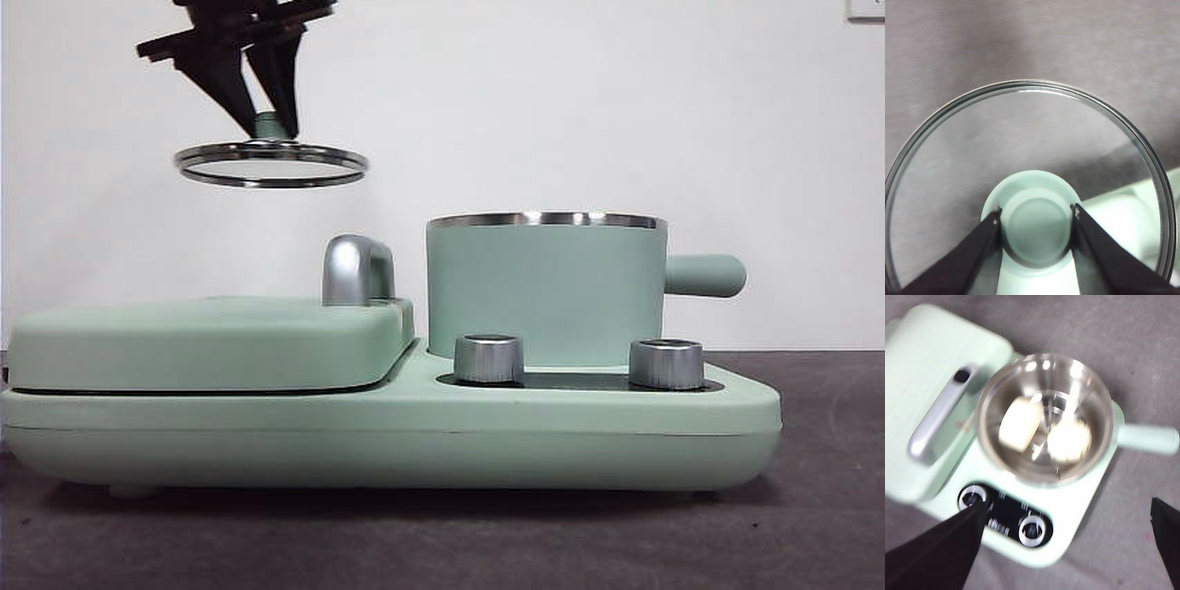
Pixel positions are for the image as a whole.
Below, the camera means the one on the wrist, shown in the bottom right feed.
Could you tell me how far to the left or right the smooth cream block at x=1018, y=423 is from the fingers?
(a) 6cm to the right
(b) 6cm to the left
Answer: (b) 6cm to the left
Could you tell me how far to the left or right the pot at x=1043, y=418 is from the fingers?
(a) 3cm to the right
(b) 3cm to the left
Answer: (b) 3cm to the left
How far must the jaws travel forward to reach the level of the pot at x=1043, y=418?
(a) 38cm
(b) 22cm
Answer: (b) 22cm
